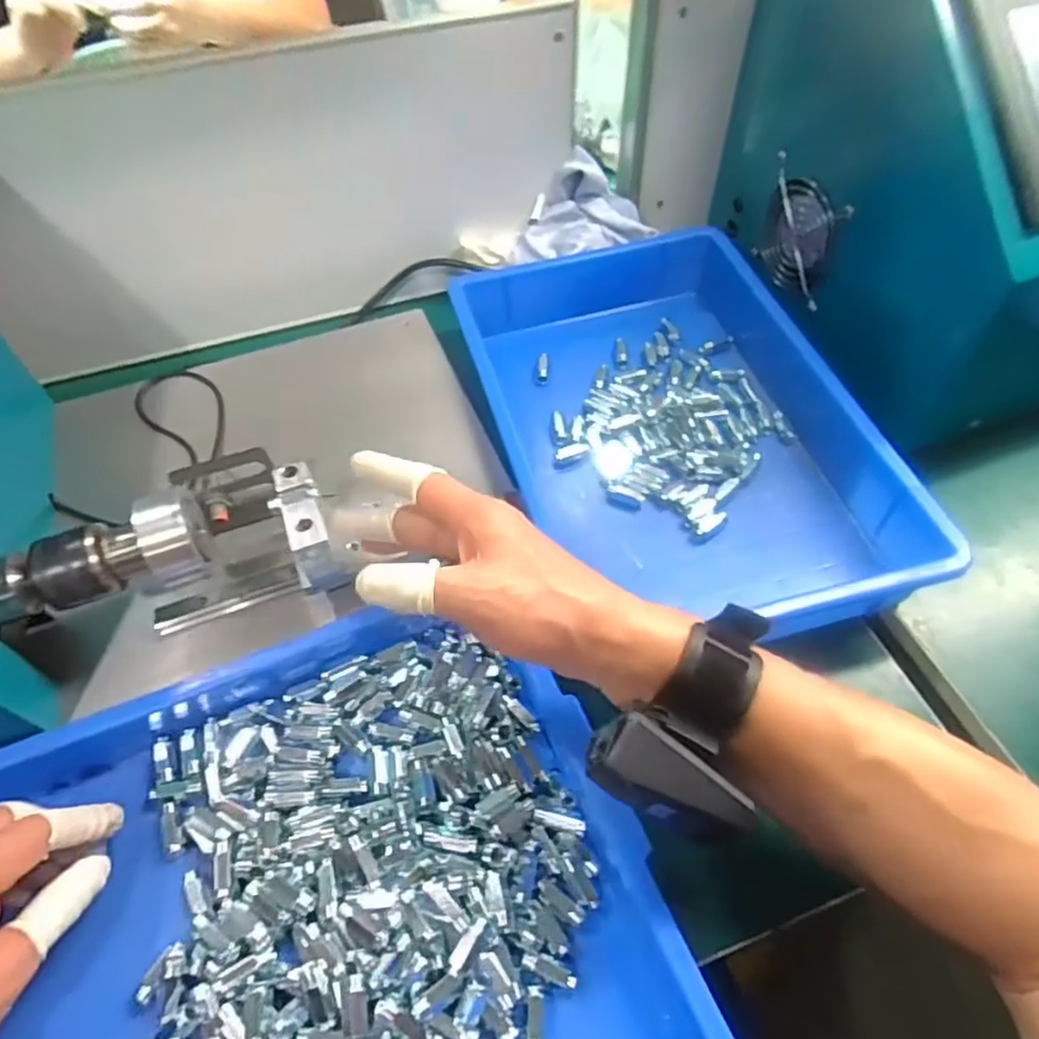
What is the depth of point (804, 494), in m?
0.484
